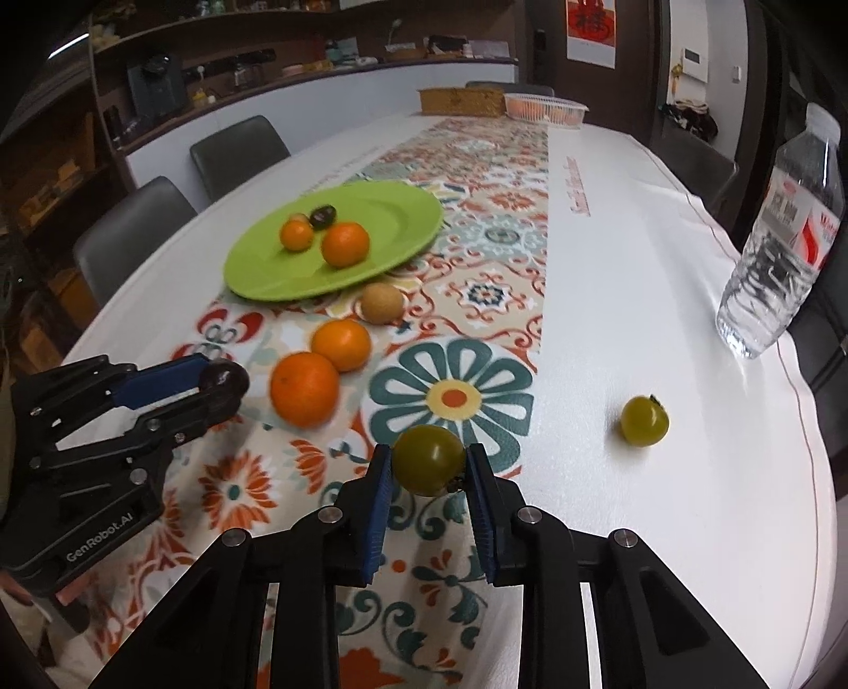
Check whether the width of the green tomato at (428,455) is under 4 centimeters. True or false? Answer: True.
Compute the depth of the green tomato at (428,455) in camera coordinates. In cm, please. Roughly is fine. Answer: 11 centimeters.
